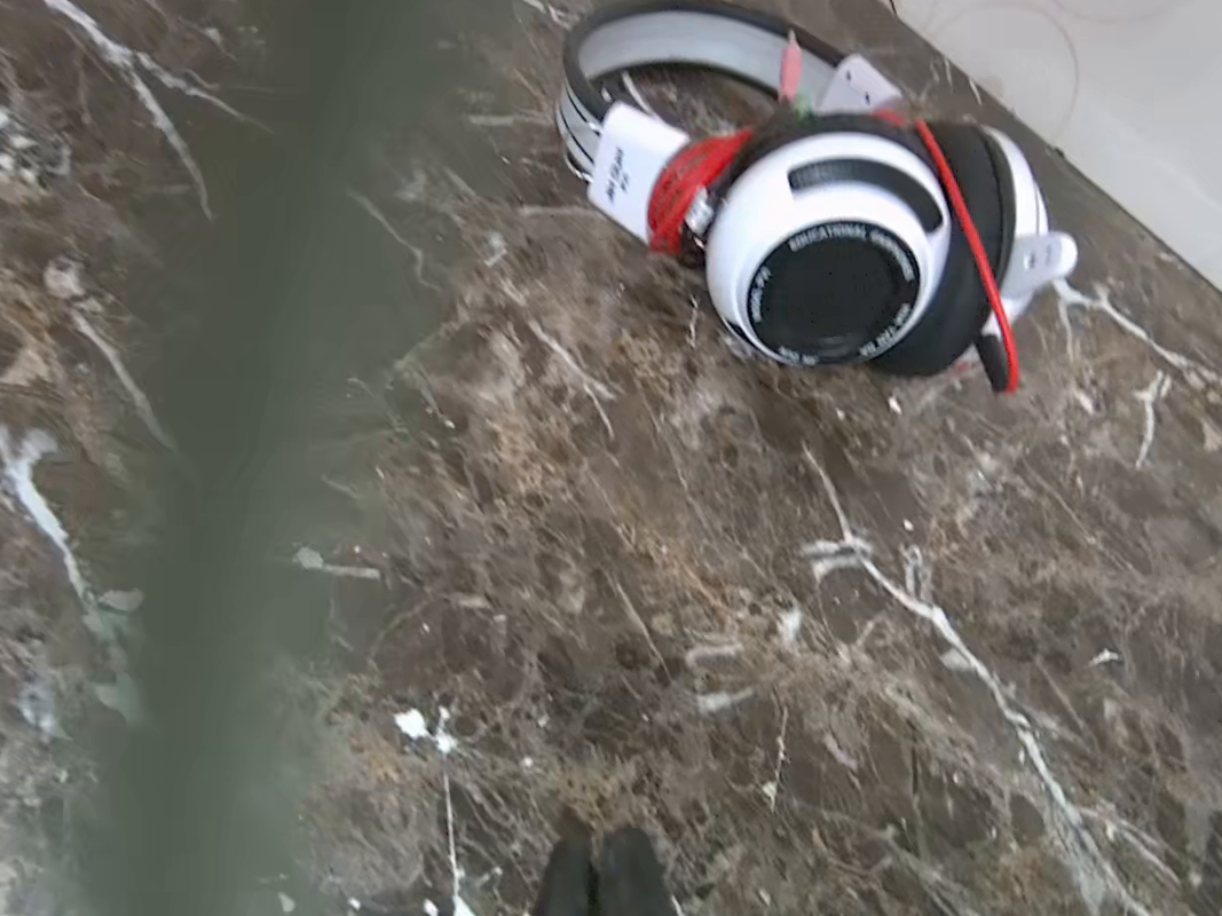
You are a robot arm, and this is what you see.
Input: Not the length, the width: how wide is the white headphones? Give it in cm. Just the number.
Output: 20.7
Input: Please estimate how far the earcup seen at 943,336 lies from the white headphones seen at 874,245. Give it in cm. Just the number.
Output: 5.3
